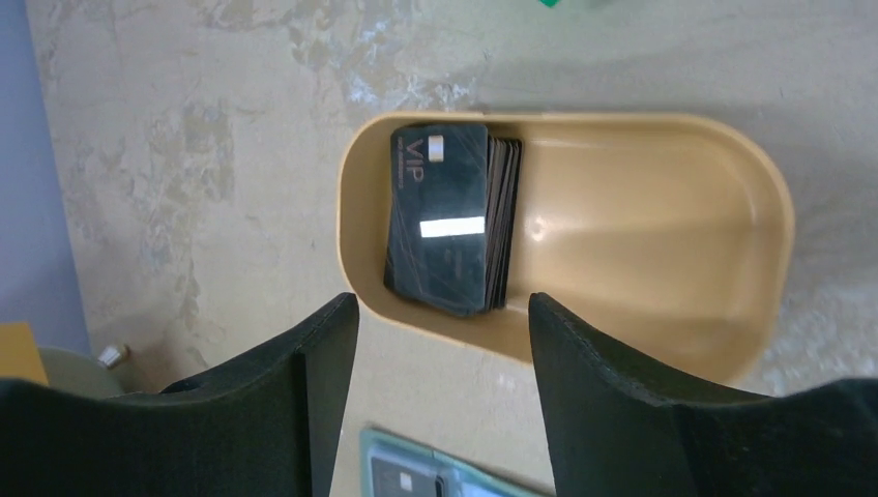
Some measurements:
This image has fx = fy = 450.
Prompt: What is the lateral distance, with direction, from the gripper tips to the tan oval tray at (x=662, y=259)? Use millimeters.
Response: 91 millimeters to the right

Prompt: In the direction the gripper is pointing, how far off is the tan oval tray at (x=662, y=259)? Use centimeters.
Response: 3.4 centimeters

